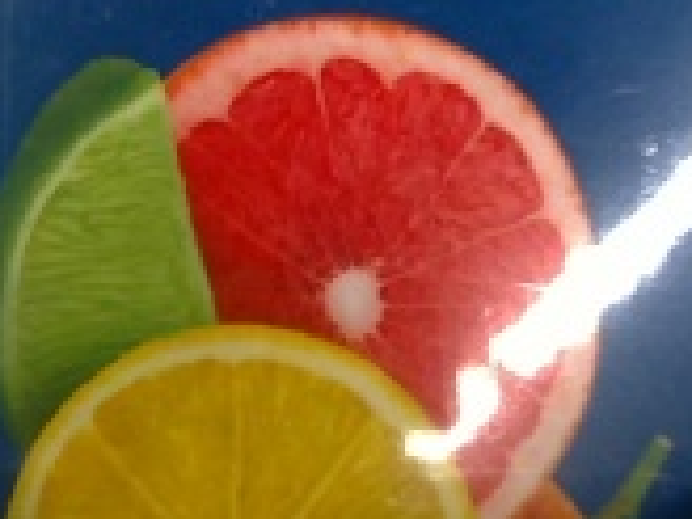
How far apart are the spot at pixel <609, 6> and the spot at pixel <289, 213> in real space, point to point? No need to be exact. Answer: 3 centimetres
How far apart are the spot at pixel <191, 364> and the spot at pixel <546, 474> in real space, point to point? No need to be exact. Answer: 3 centimetres
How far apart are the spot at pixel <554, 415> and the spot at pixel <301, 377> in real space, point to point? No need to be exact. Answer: 2 centimetres
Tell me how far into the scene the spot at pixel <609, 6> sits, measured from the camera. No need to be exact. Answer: 8 centimetres
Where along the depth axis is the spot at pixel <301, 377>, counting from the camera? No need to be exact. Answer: 7 centimetres
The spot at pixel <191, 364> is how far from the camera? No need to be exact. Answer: 7 centimetres
